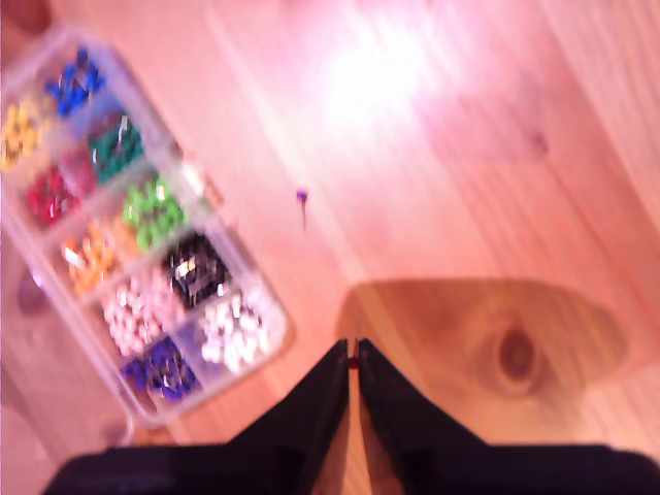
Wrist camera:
Input: Would you say the dark blue pin seen at (301, 195) sits under 90 millimeters away from the camera? Reply YES or NO.
Output: NO
Input: Out of the spot at pixel (242, 227) and the tiny red pin seen at (353, 361), which one is the farther away?
Output: spot at pixel (242, 227)
Input: Please tell me the depth of the spot at pixel (503, 285) as seen from the camera. Use millimeters. Just the number.
Output: 154
Input: Estimate how far from the lens the spot at pixel (345, 270) is. Use millimeters. Just the number.
Output: 162
Input: Along the viewing direction, how far away is the spot at pixel (602, 200) in millimeters? Just the number.
Output: 145
Input: depth of the spot at pixel (20, 249)
Use millimeters. Just the number.
Output: 184
Input: what depth is the spot at pixel (182, 248) at
Use millimeters. Just the number.
Output: 162
Input: Is the spot at pixel (354, 166) more distant from the camera than 80 millimeters? Reply YES or NO.
Output: YES
